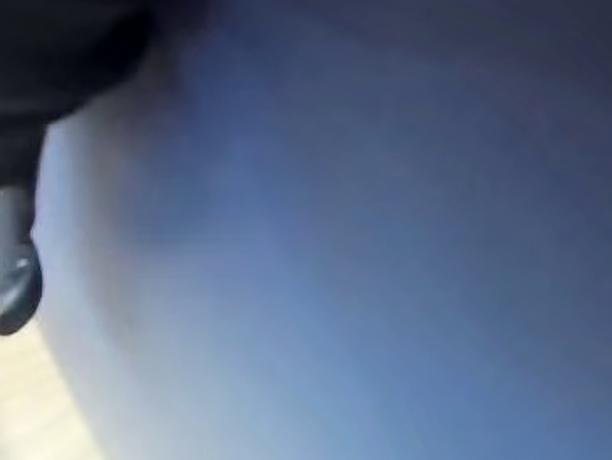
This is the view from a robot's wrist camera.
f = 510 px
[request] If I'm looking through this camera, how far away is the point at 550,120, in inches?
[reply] 3.5
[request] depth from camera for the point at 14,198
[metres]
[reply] 0.179
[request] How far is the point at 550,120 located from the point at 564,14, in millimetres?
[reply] 18
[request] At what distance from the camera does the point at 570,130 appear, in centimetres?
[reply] 8.7
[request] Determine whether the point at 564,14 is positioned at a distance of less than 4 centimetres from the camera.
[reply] Nope
